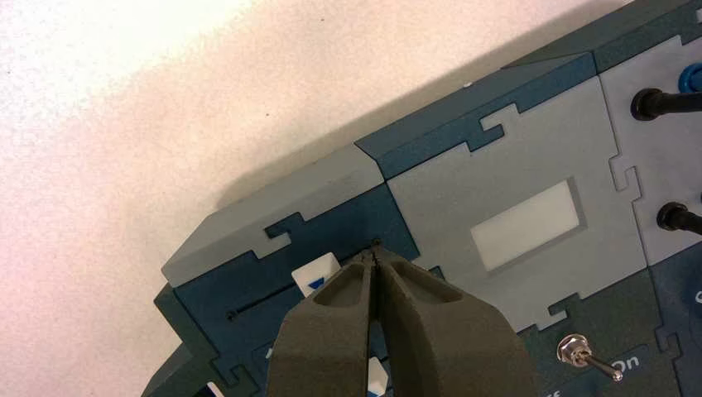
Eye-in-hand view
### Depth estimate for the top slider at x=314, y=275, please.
146mm

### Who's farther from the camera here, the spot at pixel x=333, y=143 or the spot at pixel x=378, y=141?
the spot at pixel x=333, y=143

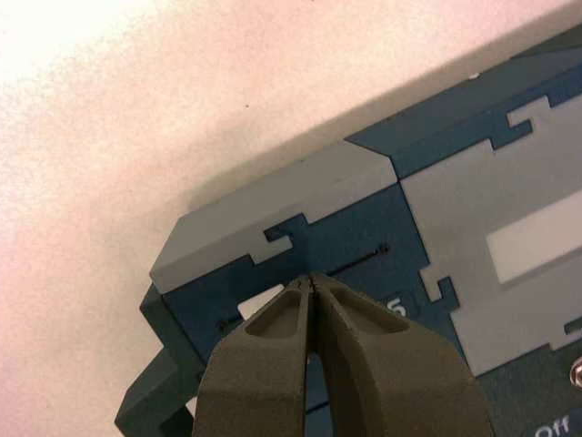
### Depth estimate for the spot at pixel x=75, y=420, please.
257mm

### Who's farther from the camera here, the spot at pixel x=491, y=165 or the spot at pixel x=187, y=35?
the spot at pixel x=187, y=35

